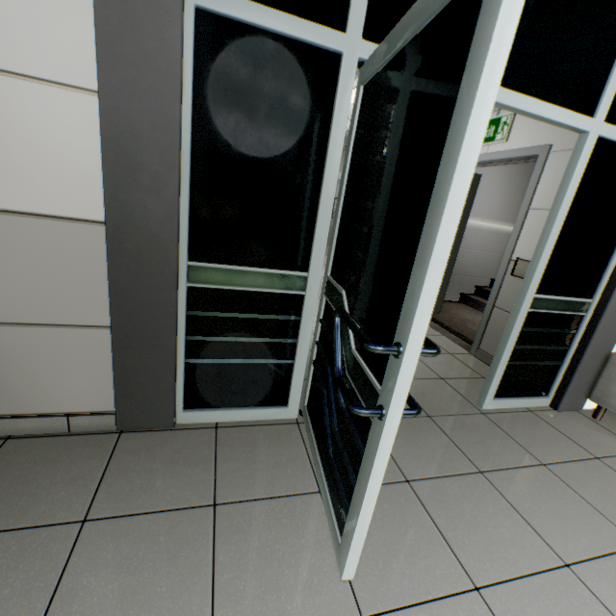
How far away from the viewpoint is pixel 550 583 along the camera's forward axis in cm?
128

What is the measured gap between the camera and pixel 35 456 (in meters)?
1.47

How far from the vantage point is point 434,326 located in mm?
4289

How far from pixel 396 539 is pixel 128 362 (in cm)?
152

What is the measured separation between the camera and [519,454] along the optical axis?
2.01m

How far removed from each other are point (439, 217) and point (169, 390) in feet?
5.18

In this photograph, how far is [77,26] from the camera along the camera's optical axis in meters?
1.13

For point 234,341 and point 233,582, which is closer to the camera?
point 233,582

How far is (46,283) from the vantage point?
1.39m

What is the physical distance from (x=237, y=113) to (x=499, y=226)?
5794 mm

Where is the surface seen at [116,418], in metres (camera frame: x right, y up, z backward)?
(-1.03, -0.60, -1.67)

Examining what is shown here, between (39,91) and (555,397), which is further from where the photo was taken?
(555,397)

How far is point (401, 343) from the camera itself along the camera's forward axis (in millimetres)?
882

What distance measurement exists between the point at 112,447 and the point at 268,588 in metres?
1.03

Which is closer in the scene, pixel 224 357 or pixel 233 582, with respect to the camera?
pixel 233 582

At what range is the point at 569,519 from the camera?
1.60 meters

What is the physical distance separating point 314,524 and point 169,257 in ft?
4.53

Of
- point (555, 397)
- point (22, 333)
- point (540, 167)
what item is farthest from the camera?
point (540, 167)

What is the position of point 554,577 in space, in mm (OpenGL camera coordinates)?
(1047, -1141, -1307)

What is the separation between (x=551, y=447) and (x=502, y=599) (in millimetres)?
1343

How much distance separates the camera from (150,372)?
1.63 m

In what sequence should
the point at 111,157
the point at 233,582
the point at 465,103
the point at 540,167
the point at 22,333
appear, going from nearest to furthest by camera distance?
the point at 465,103
the point at 233,582
the point at 111,157
the point at 22,333
the point at 540,167

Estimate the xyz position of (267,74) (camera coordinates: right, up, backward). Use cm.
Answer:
(-18, 103, -136)
